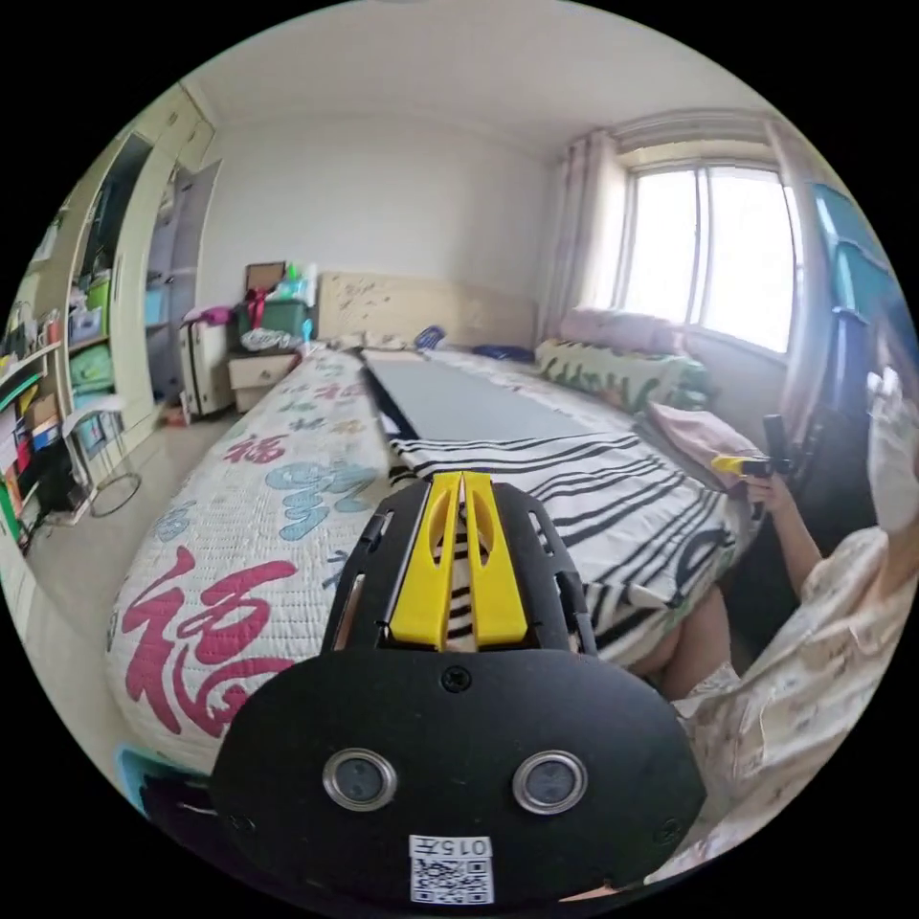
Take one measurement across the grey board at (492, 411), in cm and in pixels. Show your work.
Real span ≈ 78.0 cm
Edges: (386, 393), (587, 428)
Span in pixels = √((587 − 386)² + (428 − 393)²) = 204 px
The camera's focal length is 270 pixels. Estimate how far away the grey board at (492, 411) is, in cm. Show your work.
Depth = focal length × real span ÷ span in pixels = 270 × 78.0 ÷ 204 = 103.2 cm
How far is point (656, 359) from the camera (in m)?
1.309
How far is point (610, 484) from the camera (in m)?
0.579
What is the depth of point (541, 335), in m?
3.034
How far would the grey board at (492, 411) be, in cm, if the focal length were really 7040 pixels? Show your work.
Depth = focal length × real span ÷ span in pixels = 7040 × 78.0 ÷ 204 = 2691.8 cm
